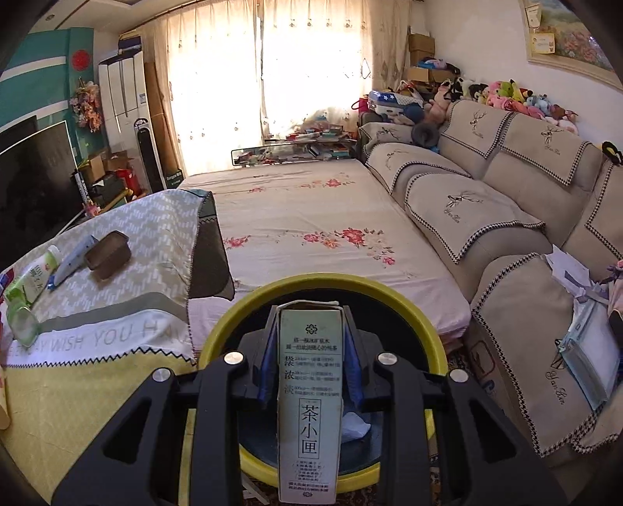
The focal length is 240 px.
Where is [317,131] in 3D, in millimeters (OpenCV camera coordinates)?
(93, -1314, 2314)

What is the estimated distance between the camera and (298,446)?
7.3 cm

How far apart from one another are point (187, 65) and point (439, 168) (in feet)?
8.791

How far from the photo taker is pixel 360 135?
83.54 inches

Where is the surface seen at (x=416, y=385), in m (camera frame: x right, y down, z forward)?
(0.034, 0.041, 0.061)

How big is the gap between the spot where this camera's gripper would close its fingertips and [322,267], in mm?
879

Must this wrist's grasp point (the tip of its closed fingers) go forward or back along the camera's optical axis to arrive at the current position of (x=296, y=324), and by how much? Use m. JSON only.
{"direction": "back", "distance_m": 0.029}

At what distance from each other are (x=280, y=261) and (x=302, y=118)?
1.999 metres

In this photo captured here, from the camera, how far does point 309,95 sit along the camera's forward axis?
217.6 centimetres

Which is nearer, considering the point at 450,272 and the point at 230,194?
the point at 450,272

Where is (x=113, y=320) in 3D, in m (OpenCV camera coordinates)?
(-0.199, 0.067, 0.177)

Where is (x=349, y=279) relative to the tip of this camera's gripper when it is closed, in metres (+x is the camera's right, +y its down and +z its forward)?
(0.045, -0.008, 0.144)

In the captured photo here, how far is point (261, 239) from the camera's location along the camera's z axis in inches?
47.22

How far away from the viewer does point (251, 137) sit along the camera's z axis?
94.68 inches

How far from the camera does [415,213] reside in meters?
1.115

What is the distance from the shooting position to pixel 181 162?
2.390 meters

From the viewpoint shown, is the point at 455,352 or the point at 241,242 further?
the point at 241,242

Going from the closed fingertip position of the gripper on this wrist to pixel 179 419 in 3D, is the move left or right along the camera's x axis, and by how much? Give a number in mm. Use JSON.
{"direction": "left", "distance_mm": 43}

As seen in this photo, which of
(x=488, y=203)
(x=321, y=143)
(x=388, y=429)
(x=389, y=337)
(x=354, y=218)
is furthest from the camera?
(x=321, y=143)

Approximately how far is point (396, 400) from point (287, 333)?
0.055m

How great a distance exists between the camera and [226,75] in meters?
1.918

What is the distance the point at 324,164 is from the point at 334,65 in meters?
1.200

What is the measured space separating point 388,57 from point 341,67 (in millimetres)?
560

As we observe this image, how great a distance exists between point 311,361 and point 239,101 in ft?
9.069

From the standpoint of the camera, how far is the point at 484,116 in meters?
1.113

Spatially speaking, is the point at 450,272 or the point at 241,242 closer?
the point at 450,272

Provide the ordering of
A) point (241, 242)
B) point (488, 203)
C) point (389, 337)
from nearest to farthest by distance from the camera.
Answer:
point (389, 337), point (488, 203), point (241, 242)
